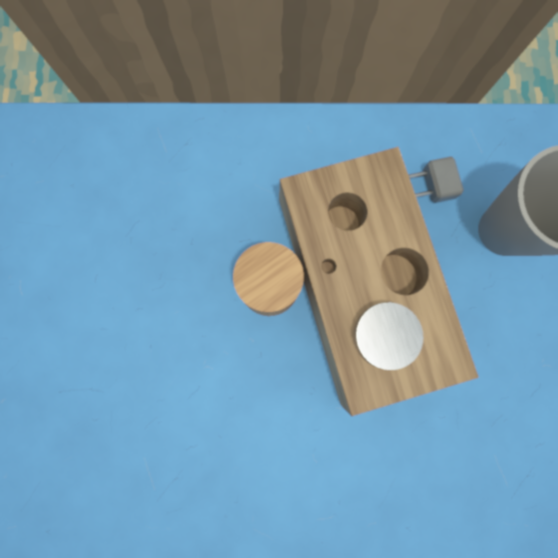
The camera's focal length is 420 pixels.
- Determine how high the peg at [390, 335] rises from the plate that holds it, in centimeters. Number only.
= 1.5
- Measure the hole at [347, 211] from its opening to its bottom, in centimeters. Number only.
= 3.7
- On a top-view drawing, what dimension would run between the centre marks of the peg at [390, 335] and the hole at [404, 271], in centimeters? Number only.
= 5.3
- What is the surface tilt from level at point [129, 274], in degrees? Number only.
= 0
